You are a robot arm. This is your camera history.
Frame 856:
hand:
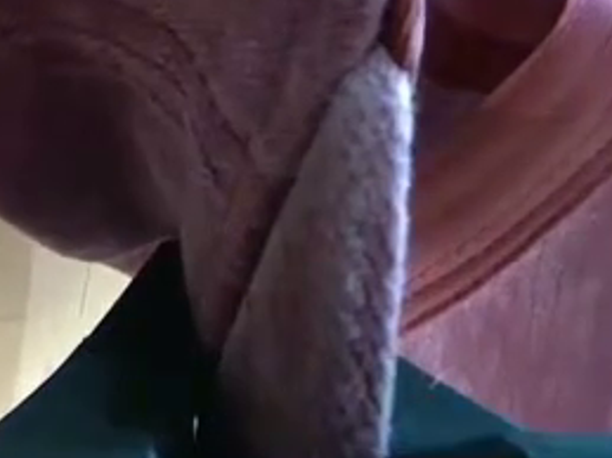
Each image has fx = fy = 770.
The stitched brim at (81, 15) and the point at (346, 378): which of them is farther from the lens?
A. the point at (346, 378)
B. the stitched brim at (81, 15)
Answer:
B
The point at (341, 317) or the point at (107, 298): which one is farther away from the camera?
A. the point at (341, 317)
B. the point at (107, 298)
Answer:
B
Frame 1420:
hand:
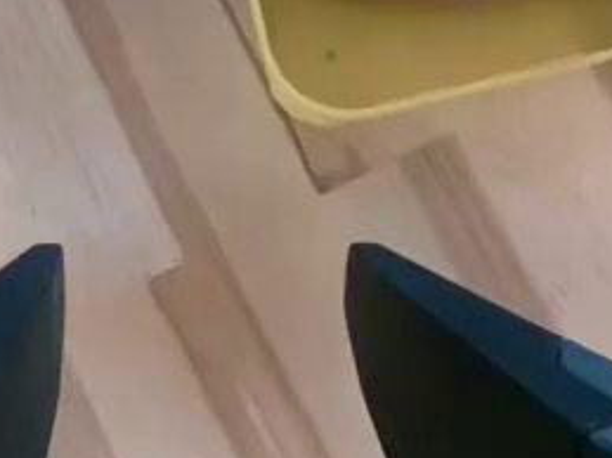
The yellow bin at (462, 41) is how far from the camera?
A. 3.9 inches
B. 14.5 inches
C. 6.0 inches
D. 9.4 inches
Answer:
D
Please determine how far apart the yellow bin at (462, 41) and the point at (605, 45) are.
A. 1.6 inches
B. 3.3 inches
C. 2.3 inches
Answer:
A
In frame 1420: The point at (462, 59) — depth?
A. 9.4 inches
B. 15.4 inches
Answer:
A
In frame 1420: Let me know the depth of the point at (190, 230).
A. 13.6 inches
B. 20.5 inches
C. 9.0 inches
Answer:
C
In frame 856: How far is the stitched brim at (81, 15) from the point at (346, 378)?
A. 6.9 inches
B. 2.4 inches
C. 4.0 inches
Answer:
B
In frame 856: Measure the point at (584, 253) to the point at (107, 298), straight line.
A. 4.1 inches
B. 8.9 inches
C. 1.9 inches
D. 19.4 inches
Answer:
A
